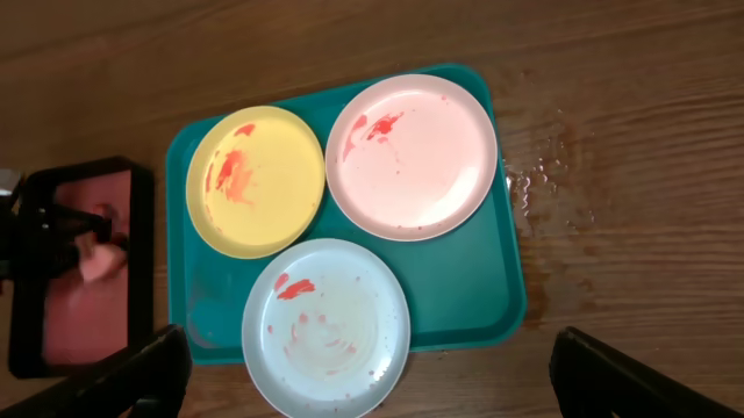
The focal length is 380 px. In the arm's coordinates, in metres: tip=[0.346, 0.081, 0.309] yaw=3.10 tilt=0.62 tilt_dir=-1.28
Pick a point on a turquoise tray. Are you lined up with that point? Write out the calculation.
Turquoise tray: pixel (465, 285)
Where the gripper would land, going straight down: (438, 284)
Error right in the picture ~ 0.028 m
Error up in the picture ~ -0.001 m
Picture right, in the arm's axes = (cos(yaw), sin(yaw)) = (cos(3.10), sin(3.10)) = (-0.999, 0.042)
Picture up, in the arm's axes = (-sin(yaw), cos(yaw)) = (-0.042, -0.999)
Move = error right * picture right + error up * picture up = 0.028 * (-0.999, 0.042) + (-0.001) * (-0.042, -0.999) = (-0.028, 0.002) m
New position = tip + move = (0.346, 0.081) + (-0.028, 0.002) = (0.318, 0.083) m
Length of the move = sqrt((-0.028)**2 + 0.002**2) = 0.028 m
Lined up (within 0.02 m)? 0.028 >= 0.02, so no
